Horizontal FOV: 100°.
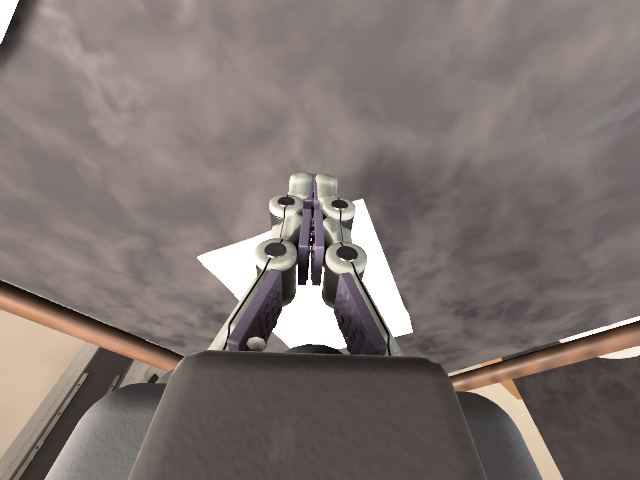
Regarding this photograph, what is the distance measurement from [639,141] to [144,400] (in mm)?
303

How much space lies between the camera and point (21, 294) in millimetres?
300

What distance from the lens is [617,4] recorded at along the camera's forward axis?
0.141 meters

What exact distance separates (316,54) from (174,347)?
395mm

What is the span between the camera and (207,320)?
0.333 meters

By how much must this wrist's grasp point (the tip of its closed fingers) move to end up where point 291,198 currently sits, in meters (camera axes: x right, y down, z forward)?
(-0.009, -0.002, -0.018)

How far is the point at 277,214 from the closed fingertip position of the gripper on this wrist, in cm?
2.8

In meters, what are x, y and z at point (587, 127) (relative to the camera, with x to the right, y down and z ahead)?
(0.180, -0.075, 0.181)

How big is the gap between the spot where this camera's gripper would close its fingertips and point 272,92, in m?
0.086

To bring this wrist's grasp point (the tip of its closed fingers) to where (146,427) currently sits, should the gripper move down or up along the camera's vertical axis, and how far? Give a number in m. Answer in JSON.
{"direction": "down", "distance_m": 0.046}

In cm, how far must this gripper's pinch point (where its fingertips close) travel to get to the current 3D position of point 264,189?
8.9

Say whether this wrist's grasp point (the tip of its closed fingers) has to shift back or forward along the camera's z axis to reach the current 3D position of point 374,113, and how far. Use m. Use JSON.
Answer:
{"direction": "forward", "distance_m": 0.038}

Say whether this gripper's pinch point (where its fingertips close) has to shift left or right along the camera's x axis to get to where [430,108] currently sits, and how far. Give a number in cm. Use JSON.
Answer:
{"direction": "right", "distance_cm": 7.6}

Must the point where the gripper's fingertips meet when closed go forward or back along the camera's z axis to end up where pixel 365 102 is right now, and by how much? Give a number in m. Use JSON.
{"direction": "forward", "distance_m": 0.034}

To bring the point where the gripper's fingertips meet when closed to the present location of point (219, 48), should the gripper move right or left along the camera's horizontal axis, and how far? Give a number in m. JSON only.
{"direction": "left", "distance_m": 0.054}

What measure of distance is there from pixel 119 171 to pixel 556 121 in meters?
0.312

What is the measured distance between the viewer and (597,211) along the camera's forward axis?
0.733 ft

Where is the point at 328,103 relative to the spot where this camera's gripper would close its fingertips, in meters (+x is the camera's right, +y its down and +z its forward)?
(0.009, -0.071, 0.035)

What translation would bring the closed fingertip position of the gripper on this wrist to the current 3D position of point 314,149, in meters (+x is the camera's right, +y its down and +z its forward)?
(0.000, -0.048, 0.054)

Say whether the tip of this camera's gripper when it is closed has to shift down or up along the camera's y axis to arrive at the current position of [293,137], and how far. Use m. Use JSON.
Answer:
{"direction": "up", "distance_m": 0.055}
